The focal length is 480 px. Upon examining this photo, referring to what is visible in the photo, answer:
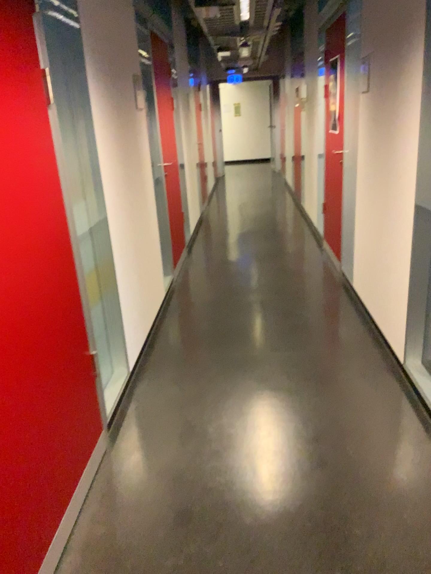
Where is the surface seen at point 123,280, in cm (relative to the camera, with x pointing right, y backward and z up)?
(-51, -267, 0)

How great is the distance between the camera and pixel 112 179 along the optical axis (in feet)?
8.42

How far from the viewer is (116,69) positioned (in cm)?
262

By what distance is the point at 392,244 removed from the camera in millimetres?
2559

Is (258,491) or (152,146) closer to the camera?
(258,491)

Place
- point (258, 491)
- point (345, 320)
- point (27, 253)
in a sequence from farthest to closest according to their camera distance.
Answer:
1. point (345, 320)
2. point (258, 491)
3. point (27, 253)

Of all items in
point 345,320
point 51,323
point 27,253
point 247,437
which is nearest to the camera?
point 27,253

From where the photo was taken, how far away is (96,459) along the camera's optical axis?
2.12 metres

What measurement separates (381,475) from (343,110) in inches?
98.3

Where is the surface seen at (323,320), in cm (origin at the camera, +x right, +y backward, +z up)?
(77, -339, -28)

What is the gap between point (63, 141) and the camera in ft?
6.85

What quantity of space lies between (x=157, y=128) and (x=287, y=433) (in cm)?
272

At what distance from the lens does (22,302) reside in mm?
1479

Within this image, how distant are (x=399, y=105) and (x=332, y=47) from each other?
1982mm

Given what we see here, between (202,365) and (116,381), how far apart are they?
1.75 ft

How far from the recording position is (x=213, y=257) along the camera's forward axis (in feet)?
16.3

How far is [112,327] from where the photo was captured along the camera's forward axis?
8.43 feet

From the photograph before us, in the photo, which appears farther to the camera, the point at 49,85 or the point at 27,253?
the point at 49,85

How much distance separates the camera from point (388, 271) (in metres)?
2.64

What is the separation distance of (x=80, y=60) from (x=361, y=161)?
198 cm

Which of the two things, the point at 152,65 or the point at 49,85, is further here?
the point at 152,65

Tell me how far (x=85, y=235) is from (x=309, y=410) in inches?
54.2

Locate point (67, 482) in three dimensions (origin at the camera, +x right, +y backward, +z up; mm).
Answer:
(-552, -1802, -756)
